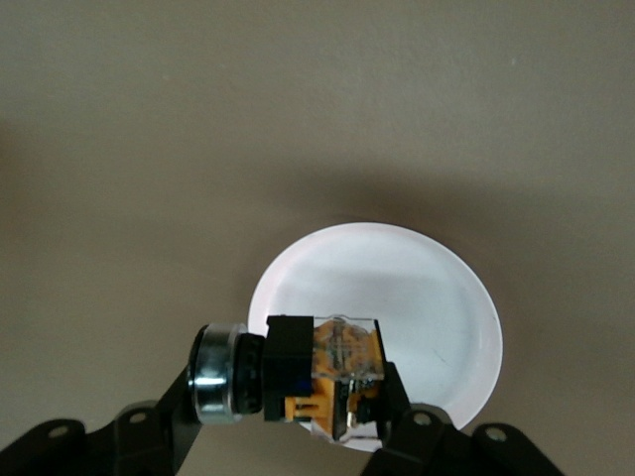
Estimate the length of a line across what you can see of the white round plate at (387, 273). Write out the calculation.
Real size ≈ 17.2 cm
Opposite edges: (277, 256), (501, 360)
Size in pixels = √((501 - 277)² + (360 - 256)²) = 247 px
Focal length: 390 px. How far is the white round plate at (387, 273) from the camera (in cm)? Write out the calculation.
Distance from the camera = focal length · real size / size in pixels = 390 · 17.2 / 247 = 27.2 cm
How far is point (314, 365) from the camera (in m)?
0.12
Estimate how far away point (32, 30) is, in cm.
30.5
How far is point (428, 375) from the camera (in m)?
0.29
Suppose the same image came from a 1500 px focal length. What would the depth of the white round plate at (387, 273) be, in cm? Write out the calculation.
Distance from the camera = focal length · real size / size in pixels = 1500 · 17.2 / 247 = 104.5 cm
